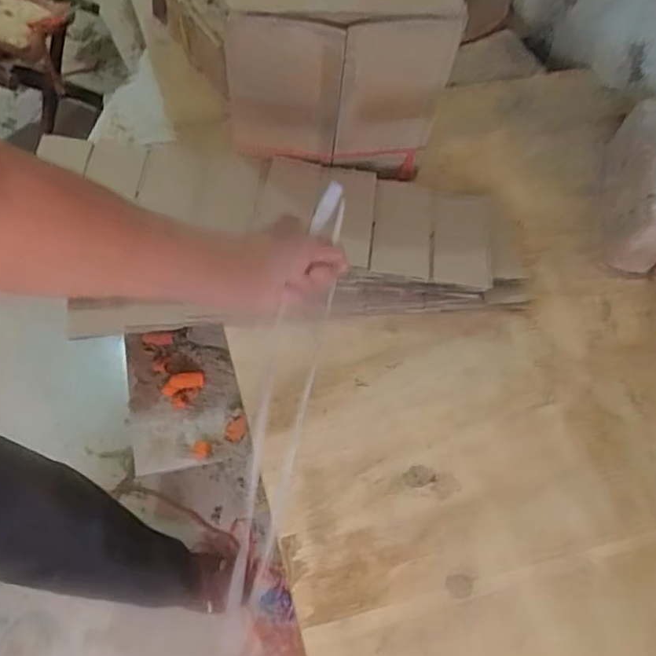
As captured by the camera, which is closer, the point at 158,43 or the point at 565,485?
the point at 565,485

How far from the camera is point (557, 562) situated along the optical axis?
0.65 metres

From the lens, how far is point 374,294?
822mm

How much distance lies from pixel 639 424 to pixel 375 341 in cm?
35.2

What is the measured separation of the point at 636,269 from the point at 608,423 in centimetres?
24.5

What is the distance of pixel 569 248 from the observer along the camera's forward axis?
88.8 cm

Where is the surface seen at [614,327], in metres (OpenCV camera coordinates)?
(0.398, 0.000, 0.822)

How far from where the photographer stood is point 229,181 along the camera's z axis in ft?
2.80

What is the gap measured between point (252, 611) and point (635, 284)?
0.77 metres

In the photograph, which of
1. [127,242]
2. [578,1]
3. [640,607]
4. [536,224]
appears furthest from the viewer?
[578,1]

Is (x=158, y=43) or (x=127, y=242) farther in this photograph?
(x=158, y=43)

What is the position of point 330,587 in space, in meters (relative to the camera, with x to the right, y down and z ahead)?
(0.002, 0.287, 0.631)

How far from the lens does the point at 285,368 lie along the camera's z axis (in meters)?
0.76

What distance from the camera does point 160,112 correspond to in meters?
1.16

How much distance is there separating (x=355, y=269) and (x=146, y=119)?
655mm

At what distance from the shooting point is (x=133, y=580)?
0.71 m

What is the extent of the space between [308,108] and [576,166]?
49.2 centimetres

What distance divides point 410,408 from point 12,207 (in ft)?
1.80

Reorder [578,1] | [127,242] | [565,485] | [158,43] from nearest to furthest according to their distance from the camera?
[127,242]
[565,485]
[578,1]
[158,43]

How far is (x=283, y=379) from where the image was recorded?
0.76 m

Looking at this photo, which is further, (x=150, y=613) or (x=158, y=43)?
(x=158, y=43)

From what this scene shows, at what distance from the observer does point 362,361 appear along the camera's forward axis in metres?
0.79

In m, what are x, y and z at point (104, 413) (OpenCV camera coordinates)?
(-0.419, 0.161, 1.075)
